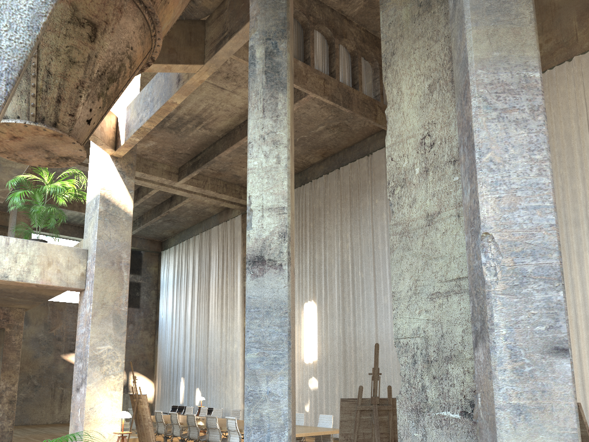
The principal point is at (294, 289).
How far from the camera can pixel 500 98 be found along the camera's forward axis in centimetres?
231

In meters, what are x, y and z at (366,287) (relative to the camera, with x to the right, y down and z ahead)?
(2.14, -0.06, 15.08)

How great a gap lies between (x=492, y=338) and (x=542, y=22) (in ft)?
41.9

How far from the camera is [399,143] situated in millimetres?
3668

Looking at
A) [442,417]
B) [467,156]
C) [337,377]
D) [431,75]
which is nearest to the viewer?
[467,156]

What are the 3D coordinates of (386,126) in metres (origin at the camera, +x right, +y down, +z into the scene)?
(2.59, -4.60, 14.26)

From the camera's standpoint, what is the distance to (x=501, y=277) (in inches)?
85.0

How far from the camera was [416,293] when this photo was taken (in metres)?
3.40

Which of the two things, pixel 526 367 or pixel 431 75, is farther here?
pixel 431 75

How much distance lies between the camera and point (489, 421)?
216 centimetres

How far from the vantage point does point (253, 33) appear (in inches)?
157

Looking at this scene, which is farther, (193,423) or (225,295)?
(225,295)

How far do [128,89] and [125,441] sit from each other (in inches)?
247

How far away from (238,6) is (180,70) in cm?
115

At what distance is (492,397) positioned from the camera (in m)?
2.11

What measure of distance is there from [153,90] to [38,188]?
11.3 ft

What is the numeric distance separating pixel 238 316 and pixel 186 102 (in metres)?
8.95

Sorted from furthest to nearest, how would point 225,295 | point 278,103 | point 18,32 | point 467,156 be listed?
point 225,295, point 278,103, point 467,156, point 18,32

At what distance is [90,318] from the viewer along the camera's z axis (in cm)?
833

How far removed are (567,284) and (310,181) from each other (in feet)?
31.5

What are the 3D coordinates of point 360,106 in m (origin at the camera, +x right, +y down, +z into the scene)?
(1.80, -4.95, 13.66)

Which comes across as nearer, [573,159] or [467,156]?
[467,156]

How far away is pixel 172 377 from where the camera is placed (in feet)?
79.3
